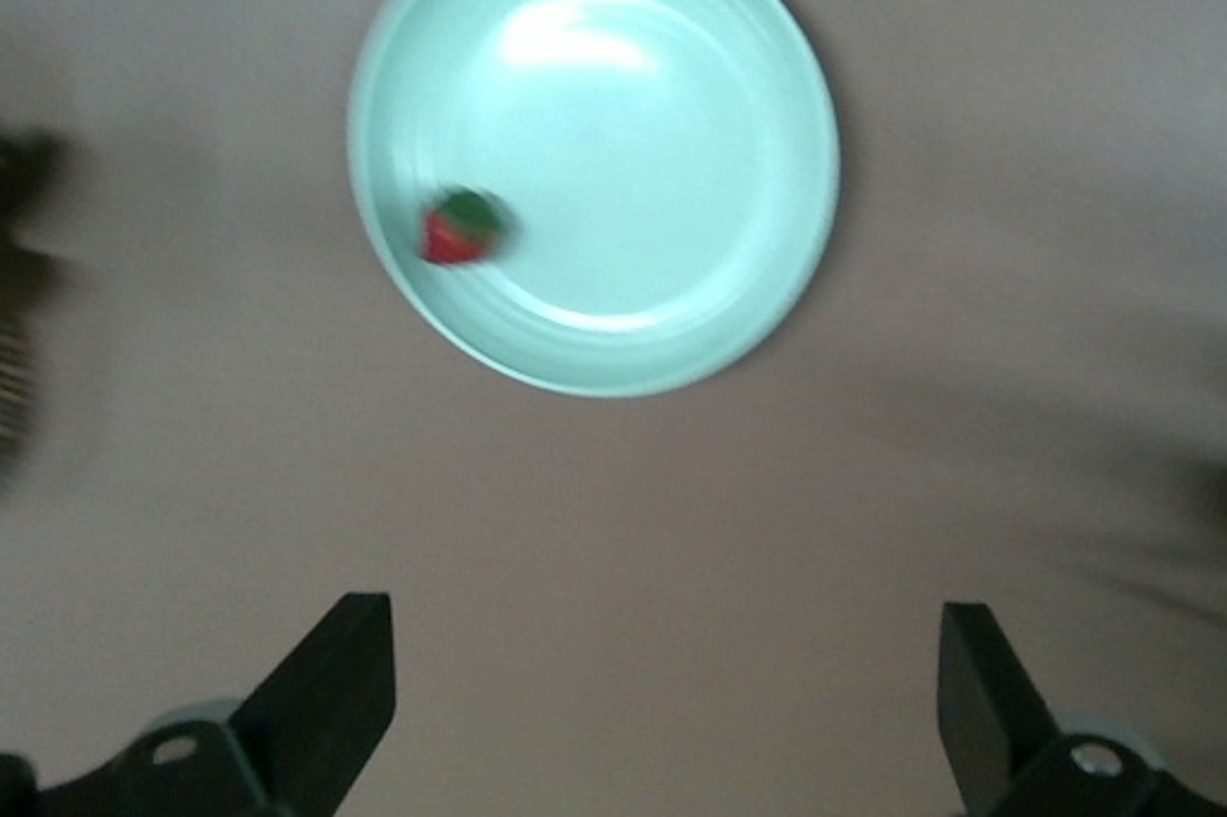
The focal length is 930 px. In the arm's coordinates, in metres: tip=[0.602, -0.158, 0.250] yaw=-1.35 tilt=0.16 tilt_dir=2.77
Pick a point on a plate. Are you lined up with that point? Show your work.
Plate: pixel (578, 63)
Going straight down, the gripper lands at: (750, 332)
Gap right in the picture ≈ -0.071 m
Gap up in the picture ≈ 0.111 m
Picture right, in the arm's axes = (cos(yaw), sin(yaw)) = (cos(-1.35), sin(-1.35)) = (0.219, -0.976)
Picture up, in the arm's axes = (-sin(yaw), cos(yaw)) = (0.976, 0.219)
Move = gap right × picture right + gap up × picture up = -0.071 × (0.219, -0.976) + 0.111 × (0.976, 0.219) = (0.093, 0.094) m
New position = tip + move = (0.602, -0.158) + (0.093, 0.094) = (0.695, -0.064) m
Distance to move = √(0.093² + 0.094²) = 0.132 m
Lined up (within 0.02 m)? 0.132 ≥ 0.02, so no
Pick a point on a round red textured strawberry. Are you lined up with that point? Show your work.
Round red textured strawberry: pixel (461, 231)
Going straight down, the gripper lands at: (750, 332)
Gap right in the picture ≈ -0.119 m
Gap up in the picture ≈ 0.044 m
Picture right, in the arm's axes = (cos(yaw), sin(yaw)) = (cos(-1.35), sin(-1.35)) = (0.219, -0.976)
Picture up, in the arm's axes = (-sin(yaw), cos(yaw)) = (0.976, 0.219)
Move = gap right × picture right + gap up × picture up = -0.119 × (0.219, -0.976) + 0.044 × (0.976, 0.219) = (0.017, 0.126) m
New position = tip + move = (0.602, -0.158) + (0.017, 0.126) = (0.619, -0.032) m
Distance to move = √(0.017² + 0.126²) = 0.127 m
Lined up (within 0.02 m)? 0.127 ≥ 0.02, so no
